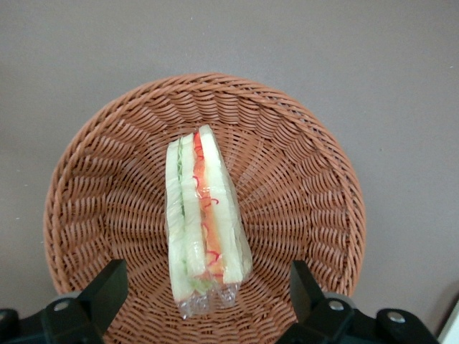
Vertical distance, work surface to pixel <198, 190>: 9.1 cm.
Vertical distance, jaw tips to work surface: 14.3 cm.
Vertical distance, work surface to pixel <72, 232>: 4.0 cm.
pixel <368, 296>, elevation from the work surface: 0.0 cm.
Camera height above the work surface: 30.1 cm.
